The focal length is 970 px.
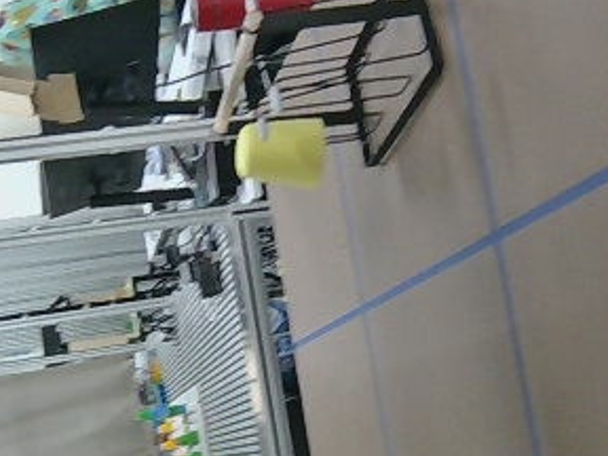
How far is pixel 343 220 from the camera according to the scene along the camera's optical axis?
52.86 inches

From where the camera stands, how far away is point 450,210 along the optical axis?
3.231 ft

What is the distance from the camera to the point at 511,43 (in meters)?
0.817

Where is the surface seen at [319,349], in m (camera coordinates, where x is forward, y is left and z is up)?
(1.563, -0.025, -0.196)

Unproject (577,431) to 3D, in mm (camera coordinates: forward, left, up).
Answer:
(789, -222, -166)

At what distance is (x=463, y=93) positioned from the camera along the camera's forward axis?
0.918 meters

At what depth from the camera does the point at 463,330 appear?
38.78 inches

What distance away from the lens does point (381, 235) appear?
1196 mm

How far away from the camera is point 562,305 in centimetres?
78.8

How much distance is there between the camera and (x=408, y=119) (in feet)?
3.466

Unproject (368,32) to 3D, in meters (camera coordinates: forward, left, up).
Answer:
(1.115, -0.071, 0.217)

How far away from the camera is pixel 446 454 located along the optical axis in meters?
1.073
